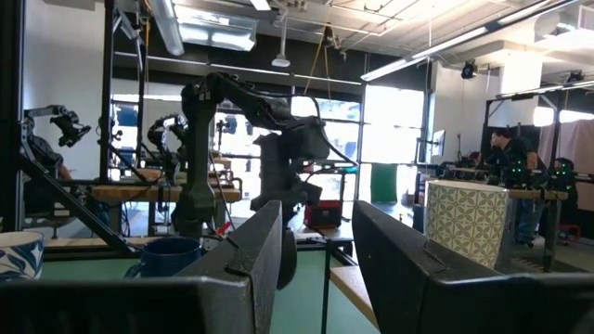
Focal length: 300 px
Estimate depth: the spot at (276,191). 0.509 m
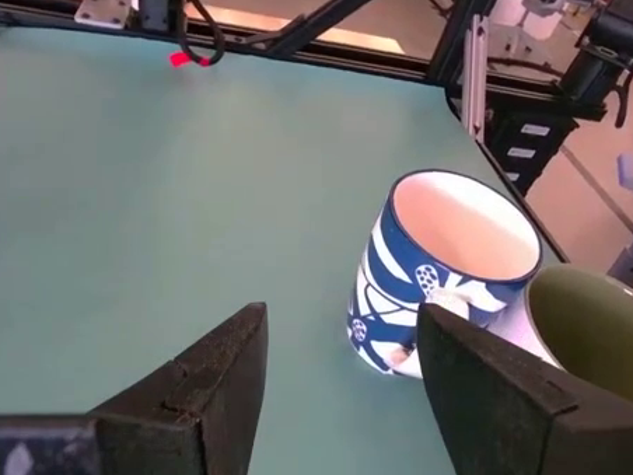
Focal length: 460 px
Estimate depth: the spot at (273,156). 0.416 m
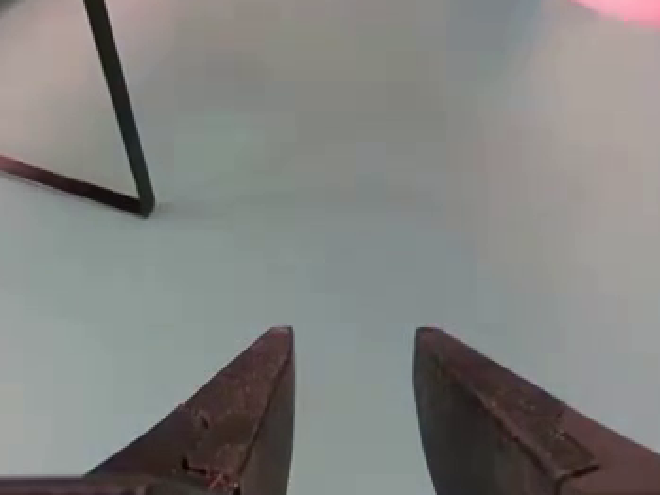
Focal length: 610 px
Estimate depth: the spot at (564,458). 0.063 m
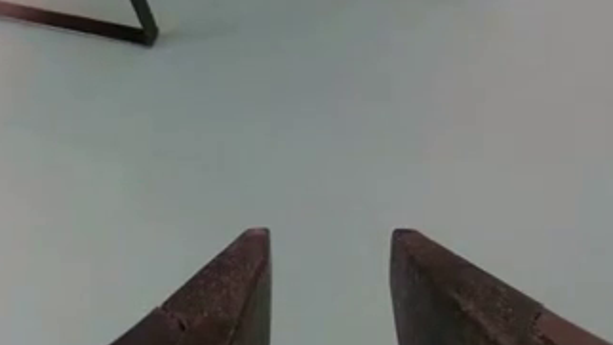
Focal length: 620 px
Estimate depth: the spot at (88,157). 0.294 m
